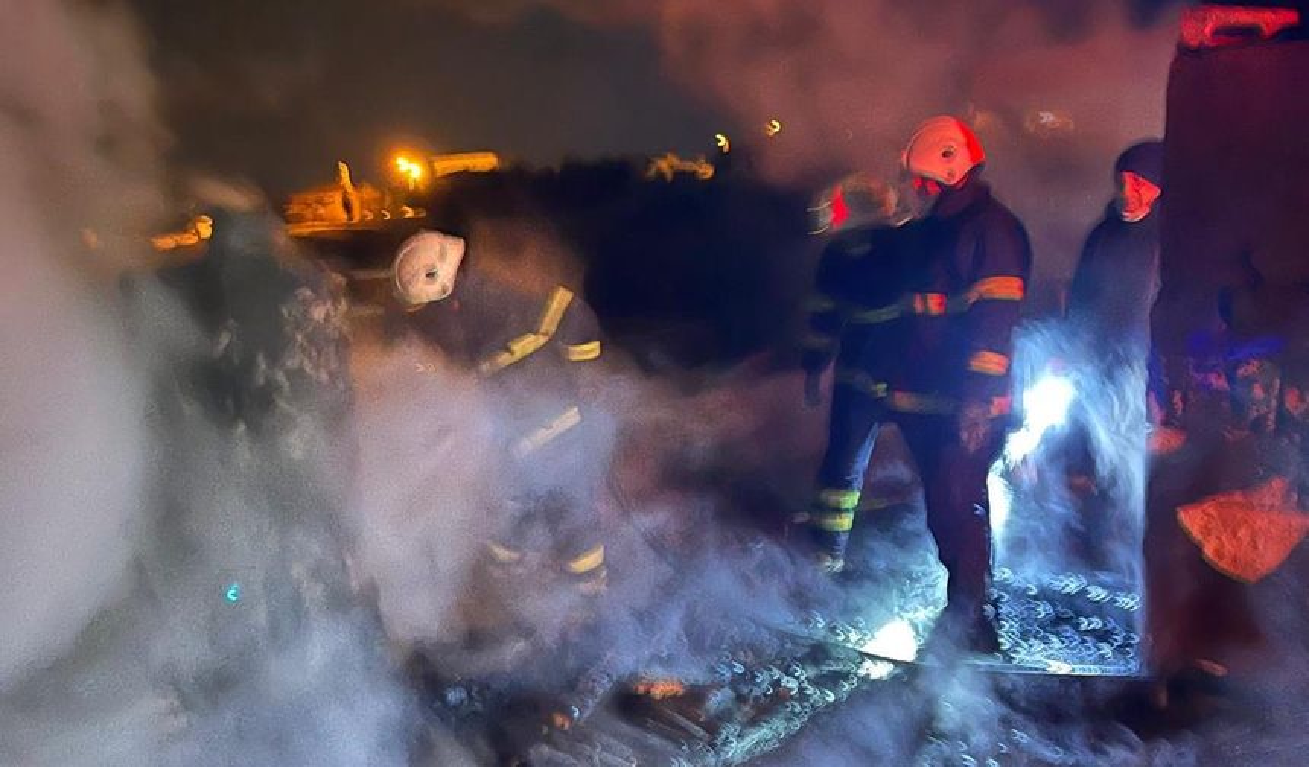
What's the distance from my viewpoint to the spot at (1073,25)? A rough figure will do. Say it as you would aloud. Four hundred fifty-five centimetres
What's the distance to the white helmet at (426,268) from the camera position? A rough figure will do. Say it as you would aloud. Four hundred sixty-eight centimetres
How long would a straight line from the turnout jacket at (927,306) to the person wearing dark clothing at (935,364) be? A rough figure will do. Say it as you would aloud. Nineteen centimetres
